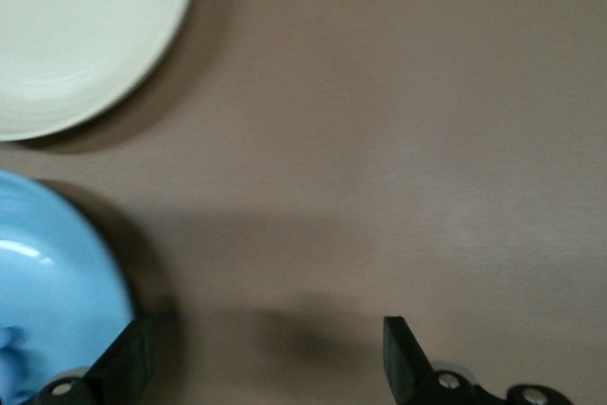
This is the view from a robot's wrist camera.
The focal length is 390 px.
### What is the projected distance from the fingertips to the blue plate @ (46, 280) along the approach direction?
[A] 0.03 metres
[B] 0.05 metres
[B] 0.05 metres

### Left of the end effector or right of it, where's the blue plate @ (46, 280)?
[A] right
[B] left
[B] left

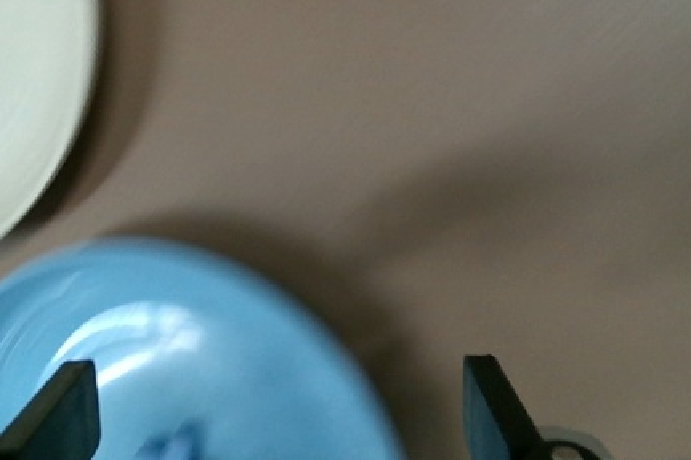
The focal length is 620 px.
### What is the projected distance from the fingertips to the blue plate @ (241, 417) along the approach direction?
[A] 0.03 metres
[B] 0.06 metres
[C] 0.13 metres
[B] 0.06 metres

### Left of the end effector or right of it, where's the blue plate @ (241, 417)?
[A] right
[B] left
[B] left

